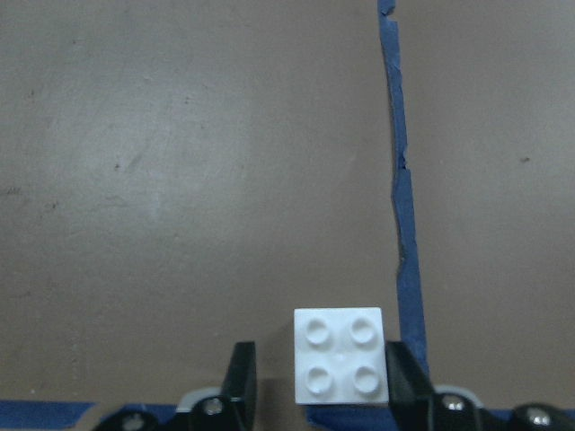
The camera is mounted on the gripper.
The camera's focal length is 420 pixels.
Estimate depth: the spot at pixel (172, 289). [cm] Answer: The spot at pixel (172, 289) sits about 17.7 cm away.
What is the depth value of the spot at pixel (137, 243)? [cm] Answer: Its depth is about 18.5 cm.
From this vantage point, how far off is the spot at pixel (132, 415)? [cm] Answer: I'd estimate 10.3 cm.
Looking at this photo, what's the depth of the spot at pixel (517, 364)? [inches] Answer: It's about 6.5 in away.
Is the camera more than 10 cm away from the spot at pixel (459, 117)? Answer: yes
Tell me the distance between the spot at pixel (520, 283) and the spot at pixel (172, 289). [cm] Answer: Somewhere around 14.7 cm.
